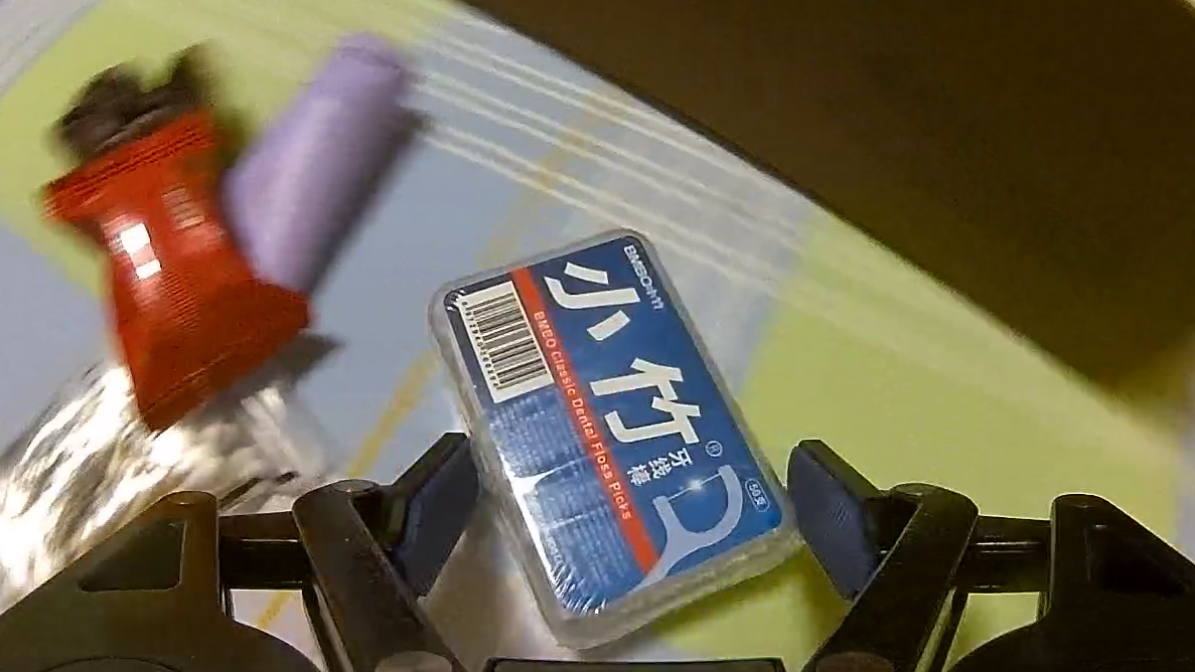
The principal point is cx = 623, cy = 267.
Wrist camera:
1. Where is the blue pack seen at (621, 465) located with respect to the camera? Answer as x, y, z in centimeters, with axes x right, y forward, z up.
[-0.2, 12.7, -3.4]
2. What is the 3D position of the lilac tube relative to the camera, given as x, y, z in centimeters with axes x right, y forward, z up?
[-8.4, 17.5, 2.0]
